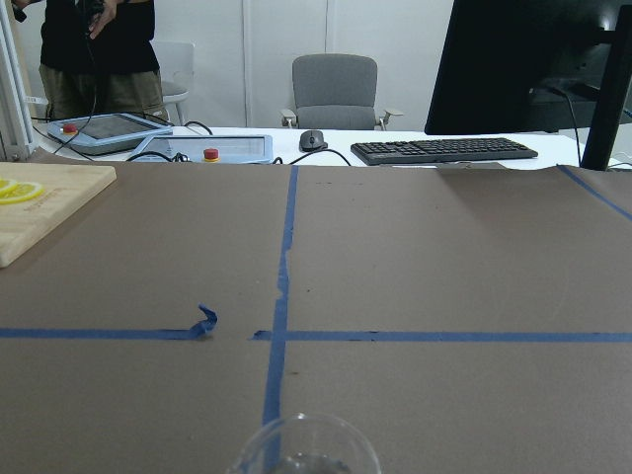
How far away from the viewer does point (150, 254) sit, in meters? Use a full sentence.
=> Point (150, 254) has a depth from the camera of 0.422 m.
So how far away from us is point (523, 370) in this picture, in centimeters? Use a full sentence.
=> Relative to the camera, point (523, 370) sits at a depth of 29.6 cm.
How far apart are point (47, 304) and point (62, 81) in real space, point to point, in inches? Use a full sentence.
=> Point (47, 304) and point (62, 81) are 56.5 in apart.
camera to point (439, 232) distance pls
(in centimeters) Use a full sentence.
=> Measured from the camera, point (439, 232) is 48.4 cm away.
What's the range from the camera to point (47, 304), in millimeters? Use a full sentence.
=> The distance from the camera to point (47, 304) is 345 mm.
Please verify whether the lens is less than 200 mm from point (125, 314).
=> No.
